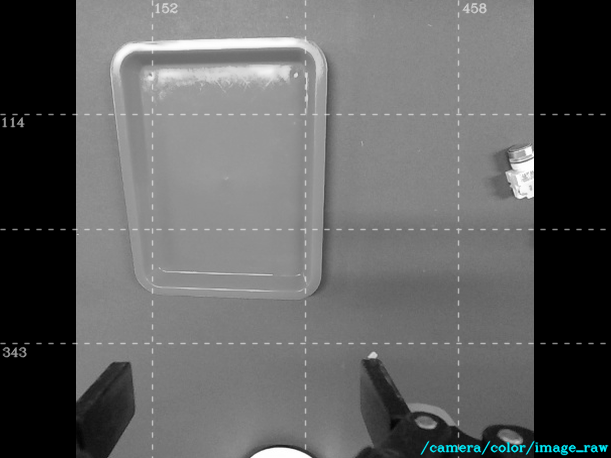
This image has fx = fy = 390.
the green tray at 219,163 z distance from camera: 52.3 cm.
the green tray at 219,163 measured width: 26.5 cm.
